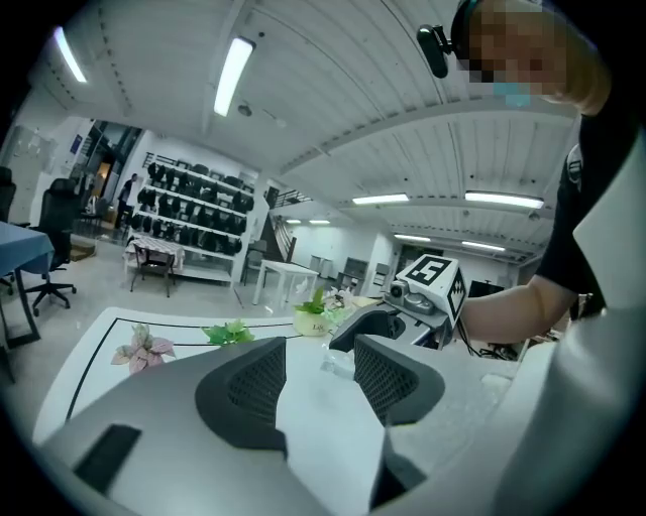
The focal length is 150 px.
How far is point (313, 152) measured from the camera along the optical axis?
2486mm

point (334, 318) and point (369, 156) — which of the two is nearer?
point (334, 318)

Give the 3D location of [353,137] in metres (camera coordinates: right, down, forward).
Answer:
(0.457, -1.728, 1.770)

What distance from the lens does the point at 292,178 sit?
3552 millimetres

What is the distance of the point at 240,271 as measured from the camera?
3116 millimetres

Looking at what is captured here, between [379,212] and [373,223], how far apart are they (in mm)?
517

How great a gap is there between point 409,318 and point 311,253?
5.917 m

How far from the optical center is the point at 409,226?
4.826 metres

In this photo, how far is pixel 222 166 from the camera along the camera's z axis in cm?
514.5

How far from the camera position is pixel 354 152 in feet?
7.407

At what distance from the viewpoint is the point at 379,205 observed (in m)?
3.575

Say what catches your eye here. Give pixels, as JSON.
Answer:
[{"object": "tape measure", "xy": [338, 360]}]

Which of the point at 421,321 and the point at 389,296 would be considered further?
the point at 389,296

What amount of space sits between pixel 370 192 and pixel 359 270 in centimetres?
256.0

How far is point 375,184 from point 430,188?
3.777 ft

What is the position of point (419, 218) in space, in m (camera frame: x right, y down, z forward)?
(2.863, -1.241, 3.918)

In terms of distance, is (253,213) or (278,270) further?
(253,213)

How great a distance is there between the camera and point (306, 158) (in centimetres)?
262.6
